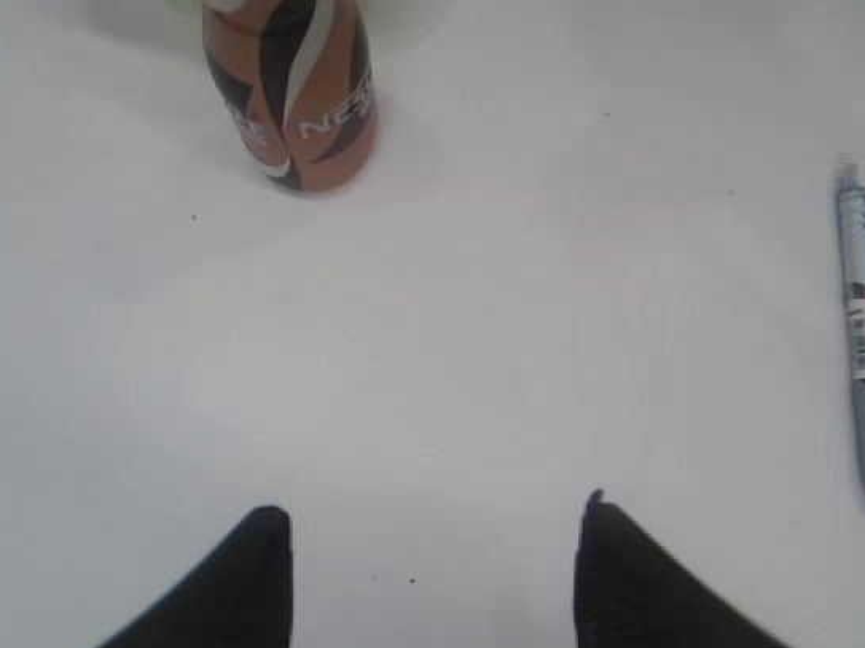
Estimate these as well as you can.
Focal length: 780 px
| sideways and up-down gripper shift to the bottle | 1.8 inches left and 2.8 inches up. |
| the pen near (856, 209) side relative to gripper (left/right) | Right. |
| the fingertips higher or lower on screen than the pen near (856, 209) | Lower. |
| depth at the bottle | 9.8 inches. |
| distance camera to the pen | 13.3 inches. |
